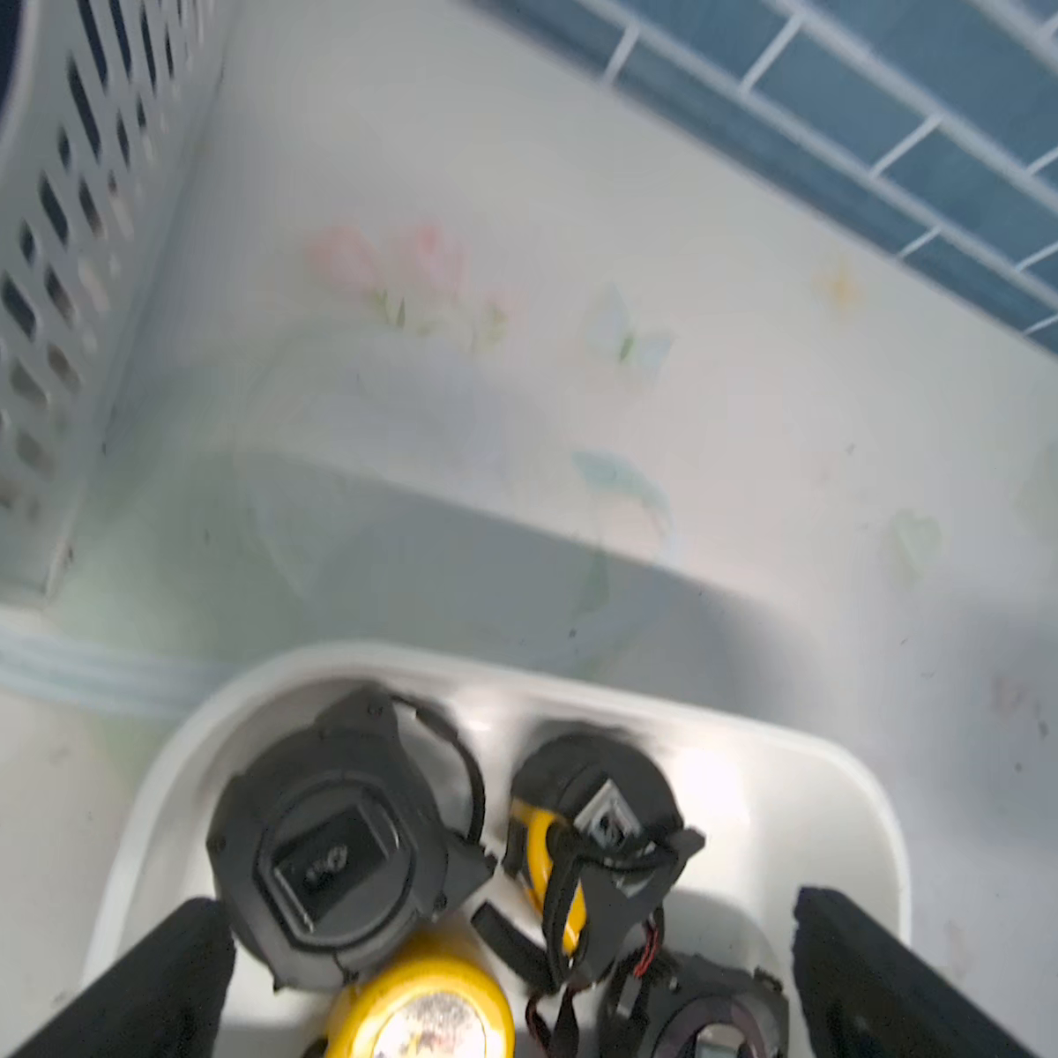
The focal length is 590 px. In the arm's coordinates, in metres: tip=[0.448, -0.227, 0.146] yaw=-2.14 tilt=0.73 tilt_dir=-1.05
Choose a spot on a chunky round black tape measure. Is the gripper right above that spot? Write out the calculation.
Chunky round black tape measure: at (344, 854)
Spot straight below the gripper: (396, 798)
Error right in the image ≈ -0.014 m
Error up in the image ≈ -0.014 m
Image right, in the arm's axes = (cos(yaw), sin(yaw)) = (cos(-2.14), sin(-2.14)) = (-0.539, -0.842)
Image up, in the arm's axes = (-sin(yaw), cos(yaw)) = (0.842, -0.539)
Move = error right * image right + error up * image up = -0.014 * (-0.539, -0.842) + (-0.014) * (0.842, -0.539) = (-0.004, 0.019) m
Target = tip + move = (0.448, -0.227) + (-0.004, 0.019) = (0.444, -0.208) m
Distance to move = sqrt((-0.004)^2 + 0.019^2) = 0.019 m
Lined up (within 0.02 m)? 0.019 < 0.02, so yes
